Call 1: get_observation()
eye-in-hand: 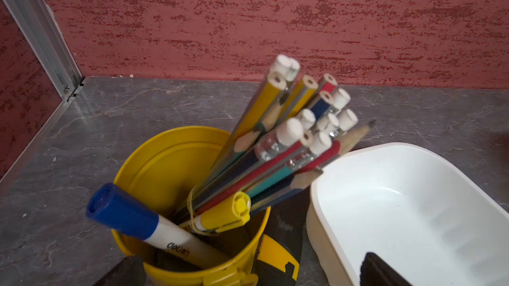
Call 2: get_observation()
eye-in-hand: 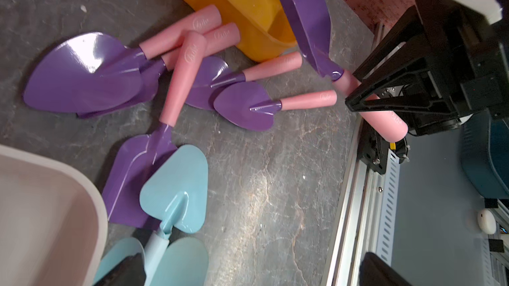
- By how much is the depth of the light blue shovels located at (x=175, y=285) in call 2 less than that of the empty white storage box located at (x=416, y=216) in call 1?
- 3.8cm.
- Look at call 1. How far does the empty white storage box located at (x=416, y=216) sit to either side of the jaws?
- 19.2cm to the right.
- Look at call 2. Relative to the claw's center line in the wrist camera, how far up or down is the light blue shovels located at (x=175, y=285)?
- 13.0cm down.
